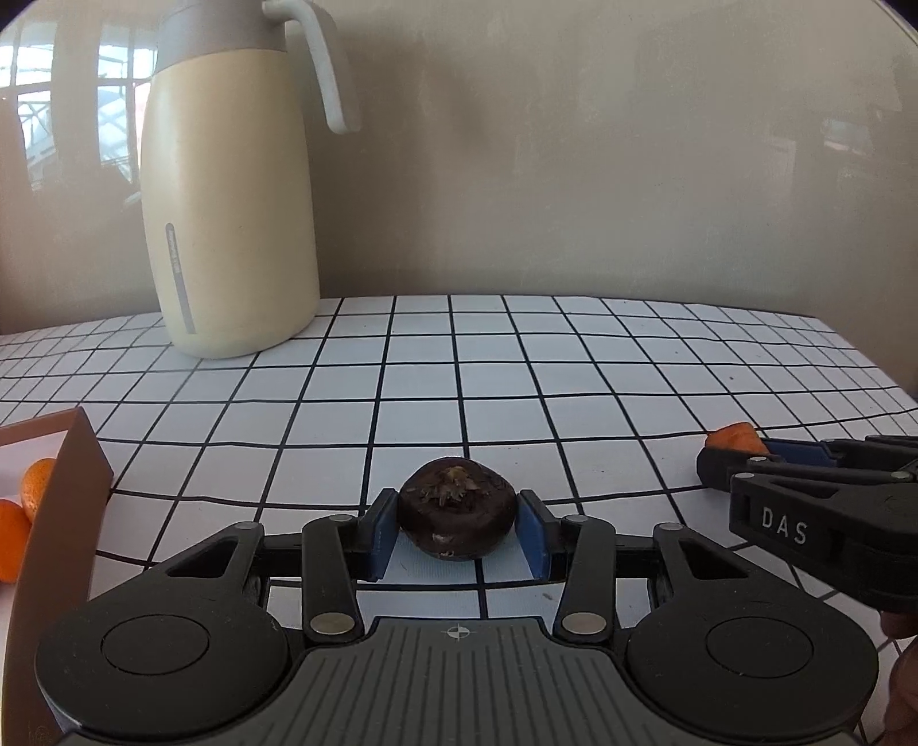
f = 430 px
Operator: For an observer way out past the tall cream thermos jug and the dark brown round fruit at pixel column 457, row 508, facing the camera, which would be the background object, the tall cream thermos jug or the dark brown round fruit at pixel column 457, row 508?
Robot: The dark brown round fruit.
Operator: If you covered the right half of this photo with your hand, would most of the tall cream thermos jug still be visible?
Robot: Yes.
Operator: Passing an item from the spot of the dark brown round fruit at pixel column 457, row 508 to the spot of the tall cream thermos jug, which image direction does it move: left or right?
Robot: Left.
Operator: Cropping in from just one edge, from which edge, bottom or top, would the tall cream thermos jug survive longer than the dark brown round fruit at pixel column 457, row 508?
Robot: Bottom.
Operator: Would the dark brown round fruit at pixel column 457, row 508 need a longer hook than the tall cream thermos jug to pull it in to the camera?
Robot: No.
